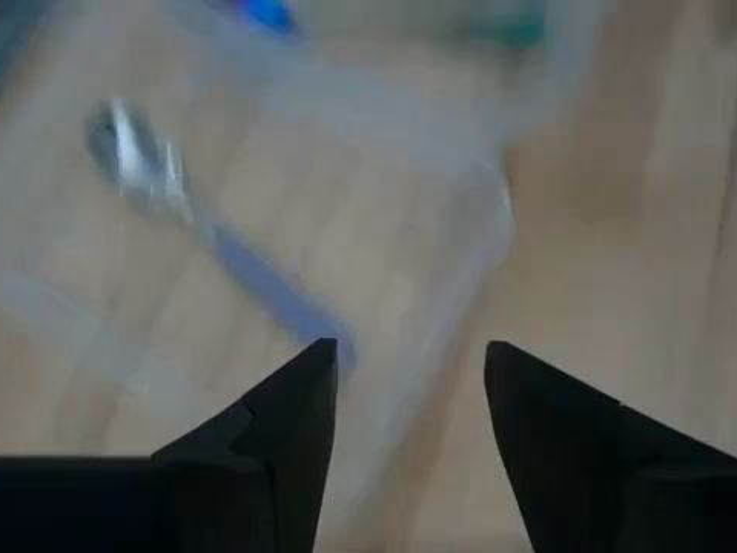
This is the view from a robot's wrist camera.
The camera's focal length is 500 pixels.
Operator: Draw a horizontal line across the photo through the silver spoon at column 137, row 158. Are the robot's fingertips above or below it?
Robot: below
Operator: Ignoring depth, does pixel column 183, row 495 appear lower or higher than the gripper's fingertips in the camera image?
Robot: lower
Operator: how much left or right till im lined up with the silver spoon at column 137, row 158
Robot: left 4.9 inches
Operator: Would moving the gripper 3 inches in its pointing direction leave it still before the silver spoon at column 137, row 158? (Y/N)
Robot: Y
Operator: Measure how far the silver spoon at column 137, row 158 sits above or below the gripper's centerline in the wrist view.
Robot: up 1.2 inches
